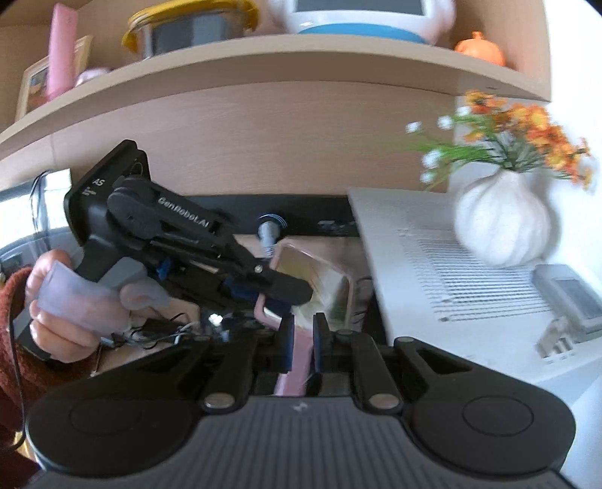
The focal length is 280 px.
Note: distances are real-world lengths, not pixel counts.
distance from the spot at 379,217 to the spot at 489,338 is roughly 7.7 in
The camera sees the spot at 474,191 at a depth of 8.5 in.
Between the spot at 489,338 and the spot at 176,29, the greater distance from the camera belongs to the spot at 176,29.
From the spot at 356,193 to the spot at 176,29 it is 12.7 in.
